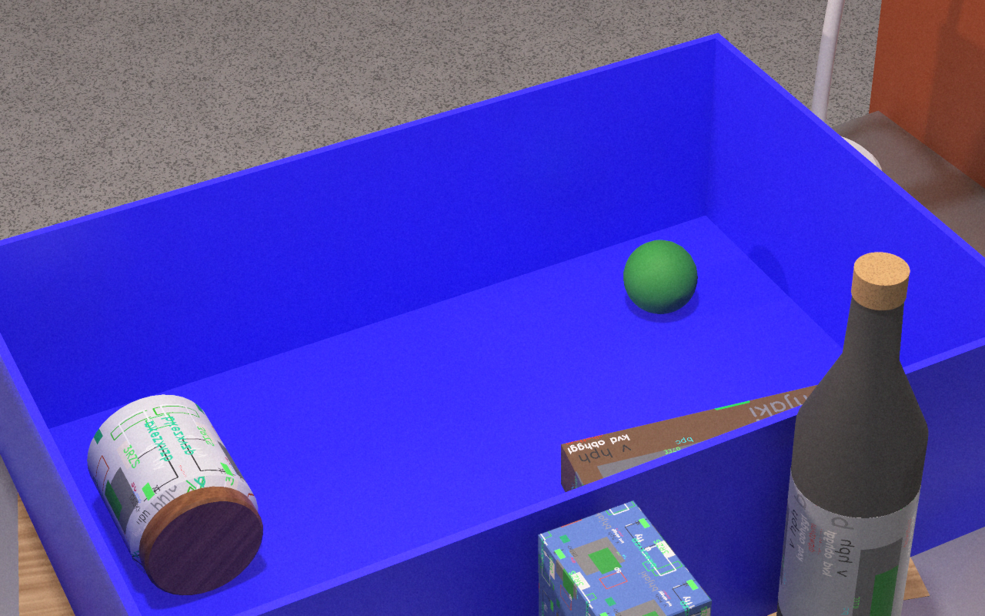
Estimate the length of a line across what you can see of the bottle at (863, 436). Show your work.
Actual size ≈ 7.4 cm
Endpoints: (795, 430), (927, 443)
Size in the image = √((927 − 795)² + (443 − 430)²) = 133 px
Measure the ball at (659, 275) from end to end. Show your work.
Actual size ≈ 5.6 cm
Endpoints: (634, 250), (686, 303)
Size in the image = √((686 − 634)² + (303 − 250)²) = 74 px
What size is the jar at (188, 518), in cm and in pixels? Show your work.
Actual size ≈ 13.5 cm
Endpoints: (124, 407), (225, 583)
Size in the image = √((225 − 124)² + (583 − 407)²) = 203 px
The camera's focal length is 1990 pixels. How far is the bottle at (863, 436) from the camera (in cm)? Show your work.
Distance from the camera = focal length × actual size ÷ size in the image = 1990 × 7.4 ÷ 133 = 110.7 cm
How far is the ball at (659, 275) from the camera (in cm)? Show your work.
Distance from the camera = focal length × actual size ÷ size in the image = 1990 × 5.6 ÷ 74 = 150.6 cm
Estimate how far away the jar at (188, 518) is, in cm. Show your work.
Distance from the camera = focal length × actual size ÷ size in the image = 1990 × 13.5 ÷ 203 = 132.3 cm
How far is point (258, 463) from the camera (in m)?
1.409
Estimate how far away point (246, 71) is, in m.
3.030
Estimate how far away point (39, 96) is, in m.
2.987
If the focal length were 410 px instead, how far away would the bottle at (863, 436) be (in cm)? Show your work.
Distance from the camera = focal length × actual size ÷ size in the image = 410 × 7.4 ÷ 133 = 22.8 cm
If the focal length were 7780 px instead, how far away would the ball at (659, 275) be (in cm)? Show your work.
Distance from the camera = focal length × actual size ÷ size in the image = 7780 × 5.6 ÷ 74 = 588.8 cm
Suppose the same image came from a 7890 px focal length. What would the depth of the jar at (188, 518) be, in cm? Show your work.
Distance from the camera = focal length × actual size ÷ size in the image = 7890 × 13.5 ÷ 203 = 524.7 cm
